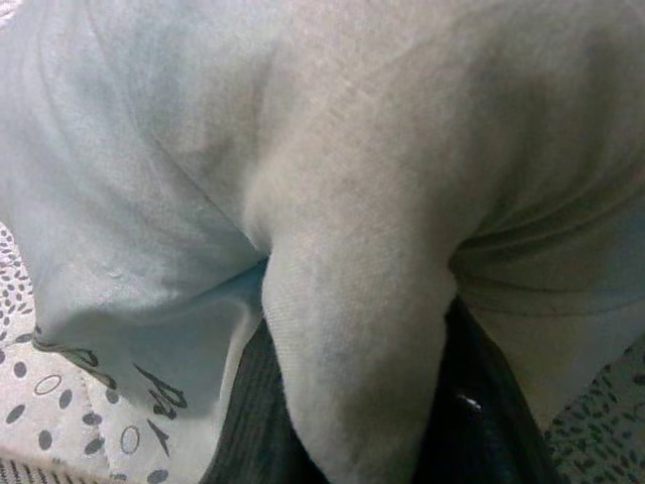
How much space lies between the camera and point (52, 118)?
89 mm

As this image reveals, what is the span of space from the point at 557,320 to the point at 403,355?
0.195 feet

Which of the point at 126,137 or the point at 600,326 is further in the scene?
the point at 600,326

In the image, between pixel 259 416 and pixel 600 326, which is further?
pixel 600 326

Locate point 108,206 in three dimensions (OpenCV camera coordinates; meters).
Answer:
(-0.044, -0.006, 0.084)

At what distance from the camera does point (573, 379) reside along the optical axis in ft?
0.34

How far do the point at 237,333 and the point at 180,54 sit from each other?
0.06m

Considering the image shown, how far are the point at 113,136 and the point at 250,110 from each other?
33mm

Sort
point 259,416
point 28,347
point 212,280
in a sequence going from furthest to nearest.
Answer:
point 28,347 > point 212,280 > point 259,416

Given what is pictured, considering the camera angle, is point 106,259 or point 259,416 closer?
point 259,416

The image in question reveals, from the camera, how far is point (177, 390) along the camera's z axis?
127mm

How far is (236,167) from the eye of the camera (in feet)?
0.20

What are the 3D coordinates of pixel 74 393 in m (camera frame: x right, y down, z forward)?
(-0.116, 0.073, 0.190)

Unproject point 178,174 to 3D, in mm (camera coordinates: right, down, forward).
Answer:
(-24, -10, 68)

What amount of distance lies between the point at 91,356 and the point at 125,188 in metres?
0.09

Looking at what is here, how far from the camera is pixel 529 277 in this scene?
0.285ft

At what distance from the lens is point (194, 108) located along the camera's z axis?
61 mm

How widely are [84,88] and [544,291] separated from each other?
104mm

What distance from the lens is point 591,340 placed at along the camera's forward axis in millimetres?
97

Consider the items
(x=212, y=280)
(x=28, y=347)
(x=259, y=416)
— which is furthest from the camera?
(x=28, y=347)

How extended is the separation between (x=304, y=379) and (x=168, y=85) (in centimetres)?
4.8

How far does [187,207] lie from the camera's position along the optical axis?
0.07 m

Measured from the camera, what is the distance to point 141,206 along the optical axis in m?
0.08
